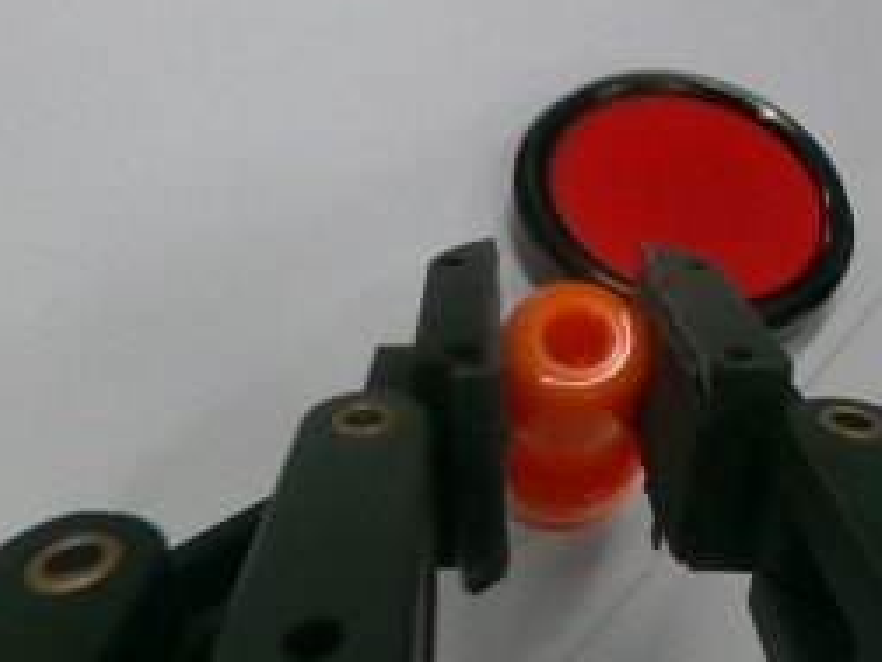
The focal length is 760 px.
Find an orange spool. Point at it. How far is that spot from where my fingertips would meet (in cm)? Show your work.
Where the fingertips would meet: at (548, 349), depth ≈ 10.8 cm
Orange spool: at (572, 331), depth ≈ 10.2 cm
Forward = object depth - fingertip depth = 10.2 - 10.8 = -0.6 cm
Right of the fingertips ≈ 0.3 cm
Down from the fingertips ≈ -0.2 cm
Straight-line distance = √(forward² + right² + down²) = √((-0.6)² + 0.3² + (-0.2)²) = 0.7 cm
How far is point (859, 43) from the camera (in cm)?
20.1
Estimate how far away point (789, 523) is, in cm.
7.7
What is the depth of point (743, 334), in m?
0.085
